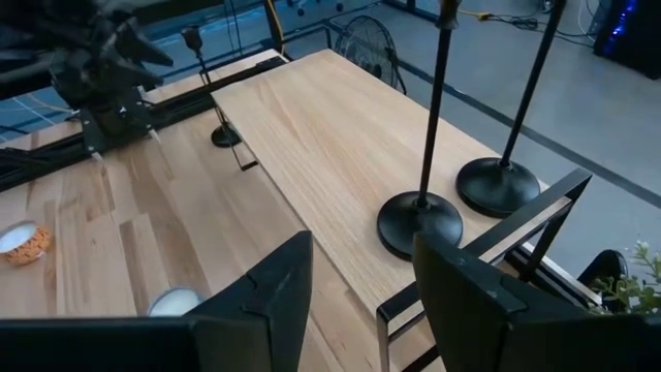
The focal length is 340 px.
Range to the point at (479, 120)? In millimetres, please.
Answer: about 1988 mm
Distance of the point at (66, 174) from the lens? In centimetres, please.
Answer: about 62.1 cm
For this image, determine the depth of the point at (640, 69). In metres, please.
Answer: about 2.139 m
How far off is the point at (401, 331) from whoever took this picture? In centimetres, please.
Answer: about 22.2 cm
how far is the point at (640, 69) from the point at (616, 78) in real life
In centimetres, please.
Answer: about 17.7 cm
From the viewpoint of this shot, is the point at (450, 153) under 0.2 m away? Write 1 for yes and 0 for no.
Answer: 0
